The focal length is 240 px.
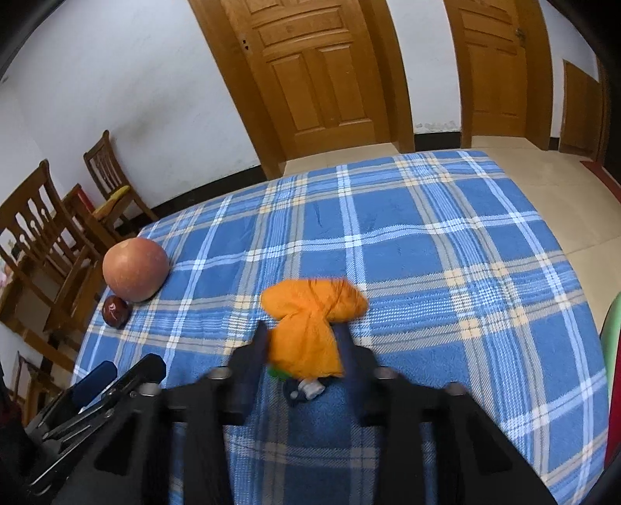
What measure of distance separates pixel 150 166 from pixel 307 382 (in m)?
1.841

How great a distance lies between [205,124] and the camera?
1179 mm

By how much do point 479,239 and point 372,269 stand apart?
0.291ft

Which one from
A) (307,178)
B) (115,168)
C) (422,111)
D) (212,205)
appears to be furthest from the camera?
(115,168)

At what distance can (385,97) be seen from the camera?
3.847 feet

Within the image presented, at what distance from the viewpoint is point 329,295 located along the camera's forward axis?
0.423 ft

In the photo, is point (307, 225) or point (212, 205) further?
point (212, 205)

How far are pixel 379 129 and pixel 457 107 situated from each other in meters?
0.569

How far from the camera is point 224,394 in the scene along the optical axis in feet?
0.232

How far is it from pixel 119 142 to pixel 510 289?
2001 mm

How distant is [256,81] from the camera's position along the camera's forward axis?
1171 millimetres

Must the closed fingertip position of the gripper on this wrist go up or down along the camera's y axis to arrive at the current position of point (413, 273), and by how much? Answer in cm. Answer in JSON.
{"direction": "up", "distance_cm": 3.1}

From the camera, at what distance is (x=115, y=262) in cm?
18.3

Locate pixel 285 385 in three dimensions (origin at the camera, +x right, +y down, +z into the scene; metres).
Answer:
(-0.011, 0.066, 0.121)

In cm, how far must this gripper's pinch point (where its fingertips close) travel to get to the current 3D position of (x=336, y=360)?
2.8

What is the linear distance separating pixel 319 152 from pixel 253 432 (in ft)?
5.595

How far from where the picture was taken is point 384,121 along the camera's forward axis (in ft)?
4.371

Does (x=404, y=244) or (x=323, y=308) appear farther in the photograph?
(x=404, y=244)

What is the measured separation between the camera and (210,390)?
6.7 cm

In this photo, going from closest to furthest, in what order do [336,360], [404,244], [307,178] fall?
[336,360], [404,244], [307,178]

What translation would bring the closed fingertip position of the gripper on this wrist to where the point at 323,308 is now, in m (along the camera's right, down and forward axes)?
(0.008, -0.014, -0.006)

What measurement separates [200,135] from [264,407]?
156.1cm

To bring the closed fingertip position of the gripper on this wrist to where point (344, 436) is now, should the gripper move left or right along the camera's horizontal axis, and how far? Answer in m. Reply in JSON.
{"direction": "right", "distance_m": 0.019}

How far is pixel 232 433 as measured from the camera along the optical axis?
0.113 metres

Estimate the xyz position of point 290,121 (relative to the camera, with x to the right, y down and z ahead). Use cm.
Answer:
(-10.2, -96.6, 139.7)

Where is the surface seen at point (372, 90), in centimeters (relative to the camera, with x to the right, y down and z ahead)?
(42.3, -110.6, 117.6)

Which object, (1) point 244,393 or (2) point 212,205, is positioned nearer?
(1) point 244,393
